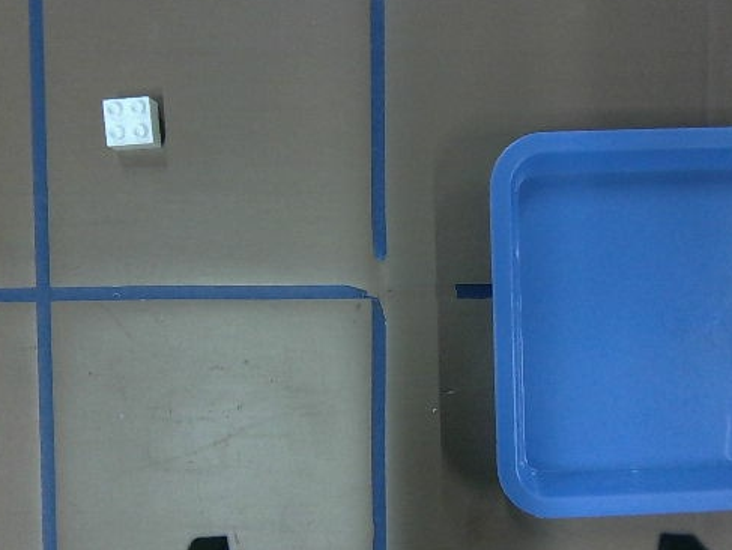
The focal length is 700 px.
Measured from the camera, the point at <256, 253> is 51.2 centimetres away.
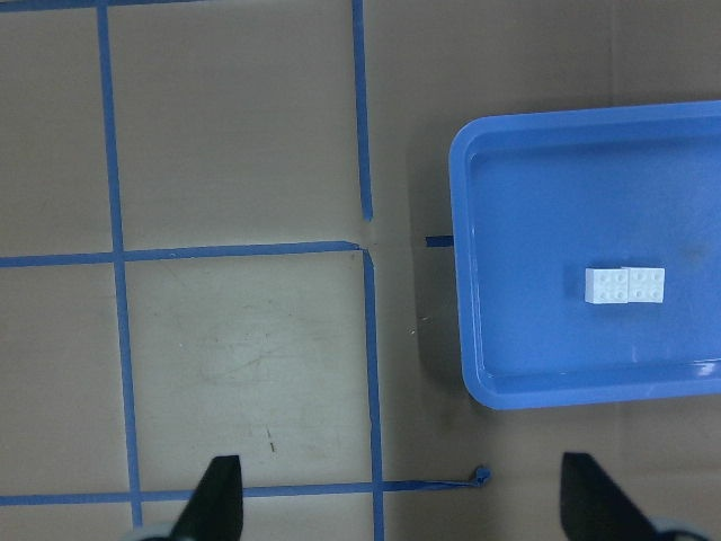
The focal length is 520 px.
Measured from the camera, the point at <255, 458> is 52.1 centimetres away.
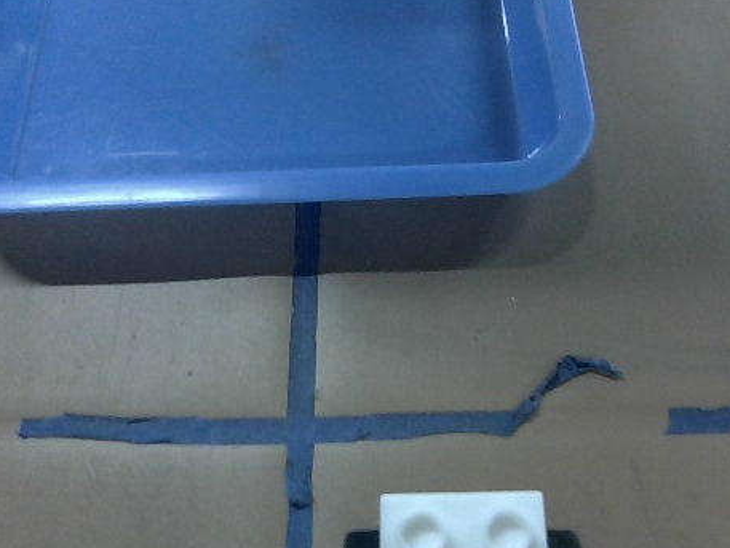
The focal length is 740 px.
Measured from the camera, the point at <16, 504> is 26.4 centimetres away.
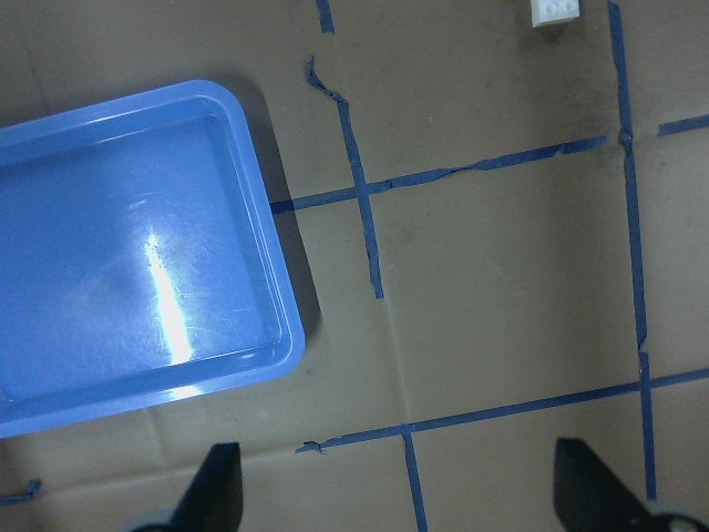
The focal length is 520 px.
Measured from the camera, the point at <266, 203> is 43.1 centimetres away.
